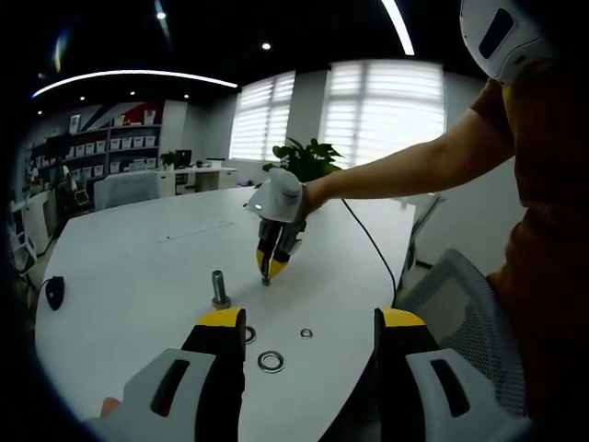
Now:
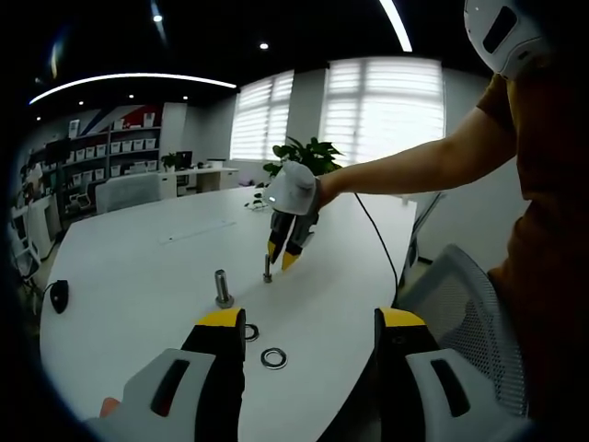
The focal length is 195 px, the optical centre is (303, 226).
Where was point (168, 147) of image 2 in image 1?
[168, 145]
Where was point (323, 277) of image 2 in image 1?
[321, 280]
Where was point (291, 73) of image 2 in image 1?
[292, 74]
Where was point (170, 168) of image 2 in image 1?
[169, 166]
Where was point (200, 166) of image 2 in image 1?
[199, 165]
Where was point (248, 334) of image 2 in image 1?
[246, 336]
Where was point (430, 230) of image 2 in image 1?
[429, 234]
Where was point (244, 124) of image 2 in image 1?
[244, 124]
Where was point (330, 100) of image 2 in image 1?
[331, 102]
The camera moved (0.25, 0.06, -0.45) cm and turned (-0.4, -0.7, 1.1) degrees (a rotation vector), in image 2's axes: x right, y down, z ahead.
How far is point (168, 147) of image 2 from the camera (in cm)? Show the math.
Same point in image 1: (168, 145)
Lens distortion: too large to triangulate
Depth by eye ≈ 348.0 cm
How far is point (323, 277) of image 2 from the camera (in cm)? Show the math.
Same point in image 1: (321, 280)
Lens distortion: small
Corrected for the turn = (321, 280) rotated by (0.4, 0.7, -1.1) degrees = (324, 278)
Disparity in x = 324 - 323 = 1 px, too small to triangulate
Depth by eye ≈ 43.2 cm
